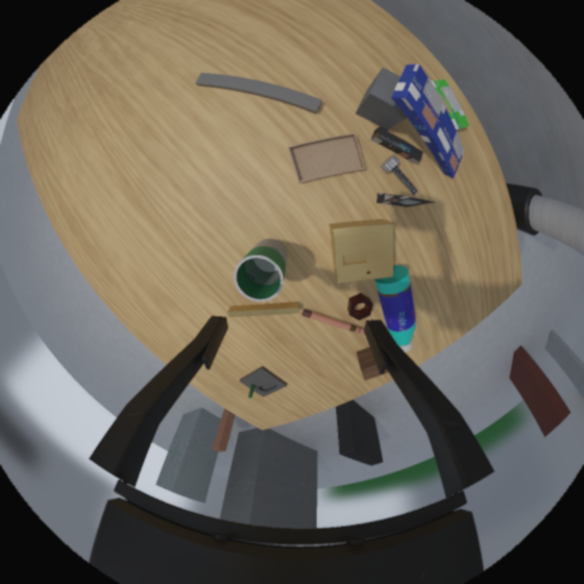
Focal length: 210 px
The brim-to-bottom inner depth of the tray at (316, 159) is 1.0 cm.
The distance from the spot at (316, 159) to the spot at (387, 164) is 8.1 cm.
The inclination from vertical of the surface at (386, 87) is 90 deg.
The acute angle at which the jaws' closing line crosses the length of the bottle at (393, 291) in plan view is 65 deg.
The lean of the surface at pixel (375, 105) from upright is 0 deg.
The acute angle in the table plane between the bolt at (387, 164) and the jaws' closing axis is 39 deg.
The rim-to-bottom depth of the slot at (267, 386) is 0.7 cm.
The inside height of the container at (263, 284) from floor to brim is 7.0 cm.
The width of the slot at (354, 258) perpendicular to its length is 1.2 cm.
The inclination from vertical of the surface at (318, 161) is 90 deg.
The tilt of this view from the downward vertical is 28 deg.
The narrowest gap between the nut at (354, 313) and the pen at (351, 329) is 1.6 cm.
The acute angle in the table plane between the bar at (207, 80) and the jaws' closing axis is 23 deg.
